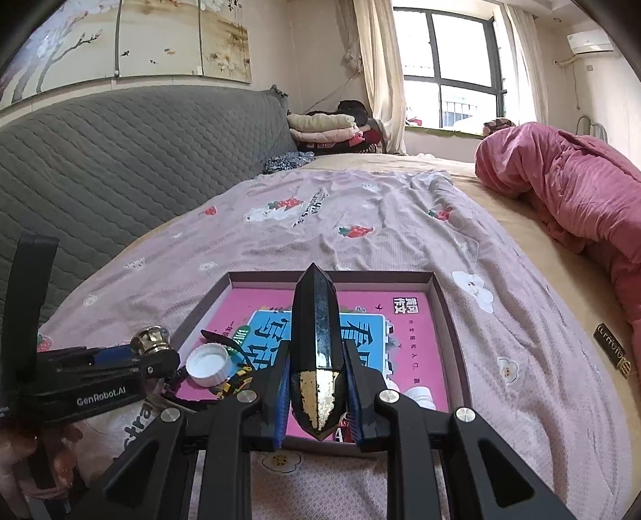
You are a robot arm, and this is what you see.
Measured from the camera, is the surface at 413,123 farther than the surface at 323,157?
Yes
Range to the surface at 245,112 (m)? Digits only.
1.23
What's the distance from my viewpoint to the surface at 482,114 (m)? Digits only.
2.57
